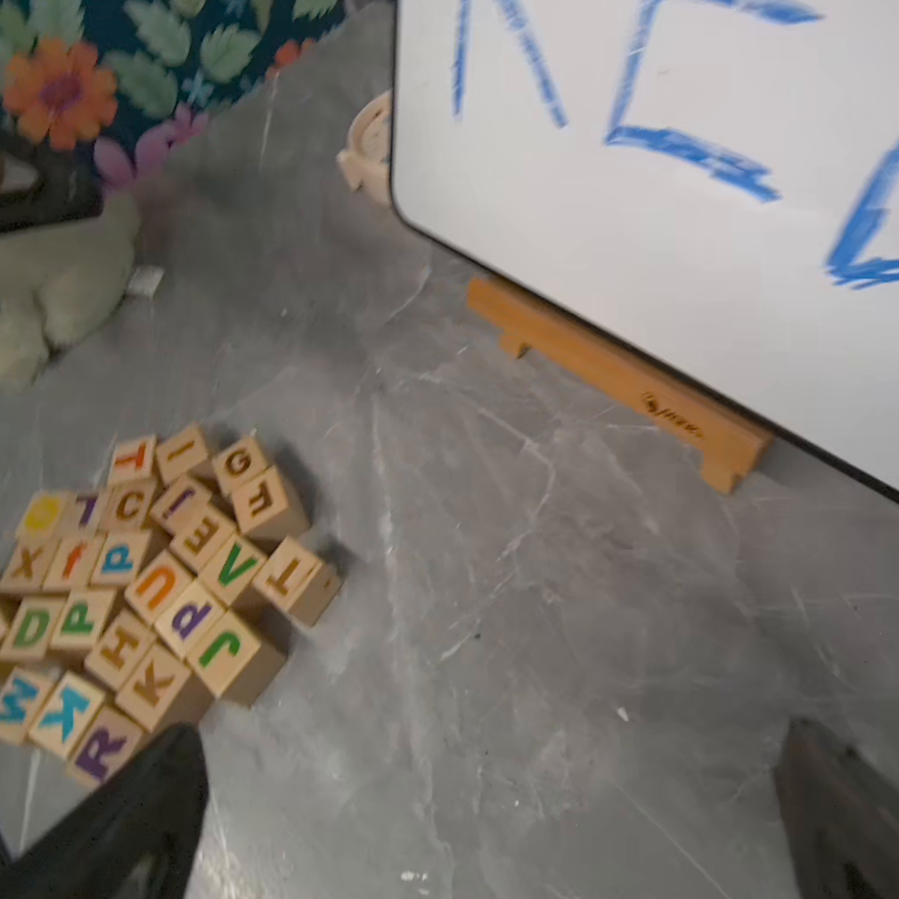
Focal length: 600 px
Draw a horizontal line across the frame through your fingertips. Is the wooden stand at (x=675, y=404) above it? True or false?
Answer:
True.
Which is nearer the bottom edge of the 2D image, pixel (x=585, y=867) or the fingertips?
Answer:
Pixel (x=585, y=867) is closer to the bottom edge than the fingertips.
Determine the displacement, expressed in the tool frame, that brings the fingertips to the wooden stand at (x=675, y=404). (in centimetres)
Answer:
Move the gripper 10.1 centimetres to the right, 4.3 centimetres down and 21.4 centimetres forward.
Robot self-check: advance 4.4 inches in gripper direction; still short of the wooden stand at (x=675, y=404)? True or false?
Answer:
true
